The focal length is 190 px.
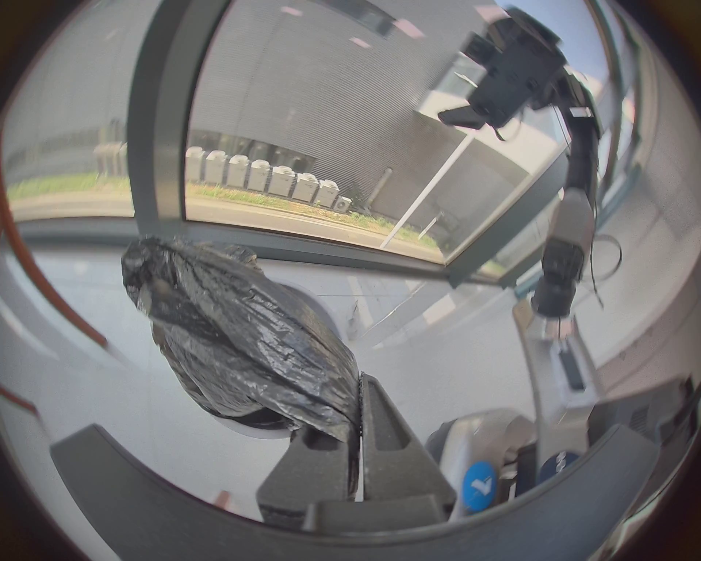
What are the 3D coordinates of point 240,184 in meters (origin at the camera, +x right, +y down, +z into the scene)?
(-0.317, -0.278, 0.464)

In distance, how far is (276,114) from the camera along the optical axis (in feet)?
1.16

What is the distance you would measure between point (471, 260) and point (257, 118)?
4.123 feet

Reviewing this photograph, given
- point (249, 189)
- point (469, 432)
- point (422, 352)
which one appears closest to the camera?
point (469, 432)

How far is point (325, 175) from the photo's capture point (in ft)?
1.77

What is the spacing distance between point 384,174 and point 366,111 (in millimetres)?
223

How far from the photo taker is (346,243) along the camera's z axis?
792 millimetres

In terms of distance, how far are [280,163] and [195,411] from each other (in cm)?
63.9

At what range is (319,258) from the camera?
68.4 cm

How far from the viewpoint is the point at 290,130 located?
1.311ft

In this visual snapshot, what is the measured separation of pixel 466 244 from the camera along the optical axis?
1.07 m

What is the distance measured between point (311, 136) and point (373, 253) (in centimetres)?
54.1

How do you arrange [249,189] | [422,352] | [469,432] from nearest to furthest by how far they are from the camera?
[469,432]
[249,189]
[422,352]

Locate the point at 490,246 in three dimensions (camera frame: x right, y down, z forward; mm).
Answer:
(830, -203, 951)

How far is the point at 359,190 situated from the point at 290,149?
10.64 inches

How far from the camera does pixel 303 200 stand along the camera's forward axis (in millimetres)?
581

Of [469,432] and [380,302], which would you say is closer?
[469,432]

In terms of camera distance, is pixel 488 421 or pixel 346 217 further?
pixel 346 217

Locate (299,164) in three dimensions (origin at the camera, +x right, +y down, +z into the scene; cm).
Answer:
(-14.4, -33.4, 48.5)

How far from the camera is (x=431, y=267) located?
3.569 feet

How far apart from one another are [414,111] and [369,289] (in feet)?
2.13

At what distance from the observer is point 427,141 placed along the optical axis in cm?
53.3
